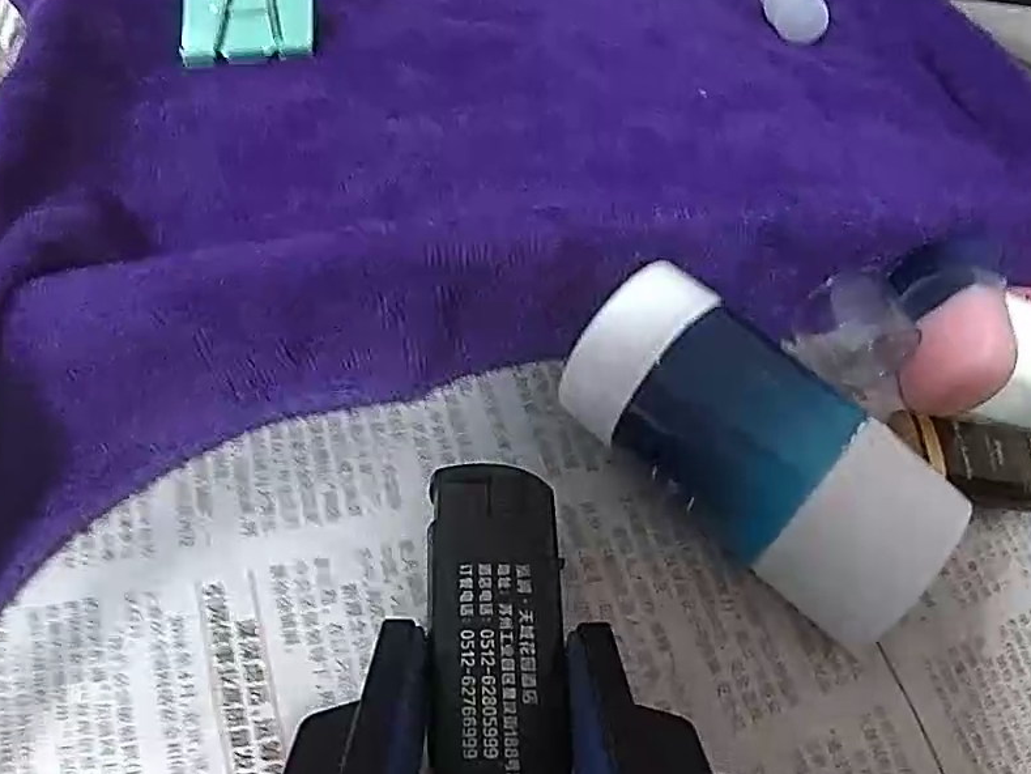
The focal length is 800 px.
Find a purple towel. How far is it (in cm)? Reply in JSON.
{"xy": [481, 162], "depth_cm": 20.1}
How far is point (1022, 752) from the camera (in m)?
0.129
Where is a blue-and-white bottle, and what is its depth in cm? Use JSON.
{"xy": [755, 470], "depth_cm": 12.7}
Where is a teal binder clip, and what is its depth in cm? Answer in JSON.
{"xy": [248, 15], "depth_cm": 21.5}
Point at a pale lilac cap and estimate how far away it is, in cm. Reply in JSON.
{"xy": [795, 5], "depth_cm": 25.4}
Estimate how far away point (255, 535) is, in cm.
14.4
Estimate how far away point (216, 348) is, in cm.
13.7
